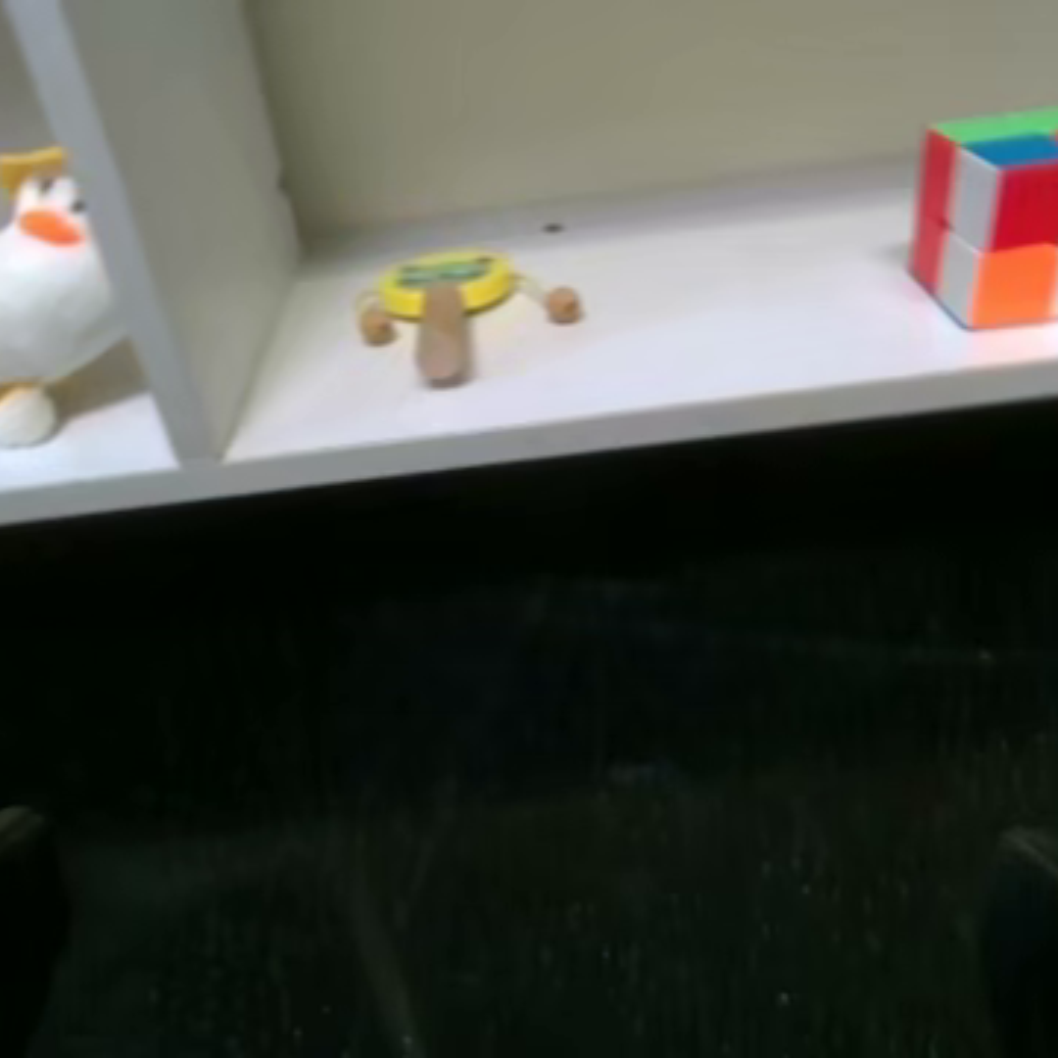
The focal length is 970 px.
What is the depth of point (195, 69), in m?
0.305
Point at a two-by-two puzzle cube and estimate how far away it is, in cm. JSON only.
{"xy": [1044, 177], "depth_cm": 26.9}
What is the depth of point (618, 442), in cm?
28.7
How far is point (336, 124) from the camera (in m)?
0.408
